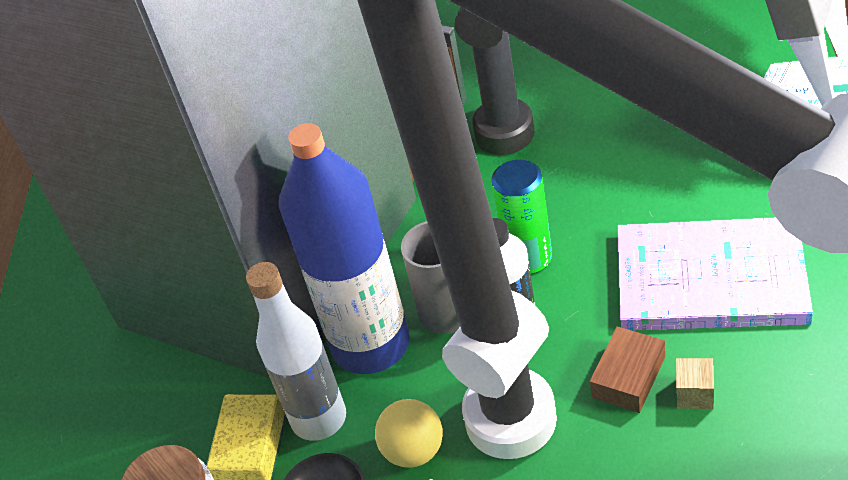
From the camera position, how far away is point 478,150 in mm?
1542

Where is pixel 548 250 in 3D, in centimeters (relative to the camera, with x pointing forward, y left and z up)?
(138.6, -13.7, -1.2)

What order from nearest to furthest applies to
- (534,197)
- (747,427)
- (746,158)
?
(746,158)
(747,427)
(534,197)

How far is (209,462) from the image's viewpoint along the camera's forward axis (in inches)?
49.32

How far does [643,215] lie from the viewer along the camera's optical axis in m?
1.429

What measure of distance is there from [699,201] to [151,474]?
67.6 cm

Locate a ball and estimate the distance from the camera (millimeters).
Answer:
[408, 433], 1212 millimeters

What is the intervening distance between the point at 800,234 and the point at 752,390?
0.480m

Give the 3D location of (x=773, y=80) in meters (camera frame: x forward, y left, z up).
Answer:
(1.368, -0.379, 0.173)

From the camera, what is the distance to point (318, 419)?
4.172 ft

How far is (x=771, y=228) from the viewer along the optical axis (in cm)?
136.2

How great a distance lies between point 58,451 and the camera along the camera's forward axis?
1341mm

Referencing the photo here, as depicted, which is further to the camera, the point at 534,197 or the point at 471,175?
the point at 534,197

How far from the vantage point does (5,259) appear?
2731 mm

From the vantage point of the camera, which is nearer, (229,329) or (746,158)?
(746,158)

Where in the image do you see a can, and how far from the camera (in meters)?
(524, 208), 1.316 meters

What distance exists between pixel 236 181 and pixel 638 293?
0.451m

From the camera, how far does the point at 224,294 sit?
4.145ft

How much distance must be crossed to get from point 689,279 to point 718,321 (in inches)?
2.26
